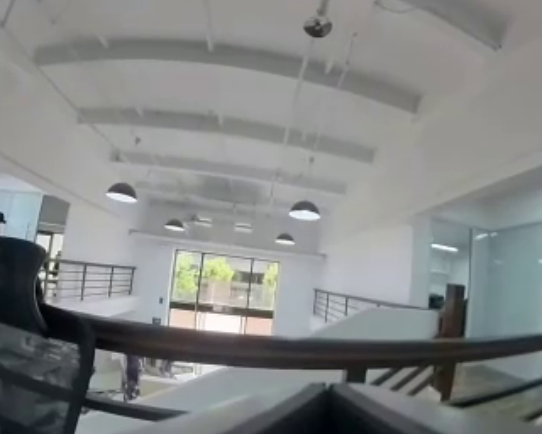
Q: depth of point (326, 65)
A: Roughly 2.92 m
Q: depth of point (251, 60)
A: Roughly 3.01 m
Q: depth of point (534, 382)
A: Roughly 0.60 m
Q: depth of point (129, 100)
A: Roughly 4.10 m
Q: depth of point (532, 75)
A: Roughly 1.38 m
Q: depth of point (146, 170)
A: Roughly 6.03 m
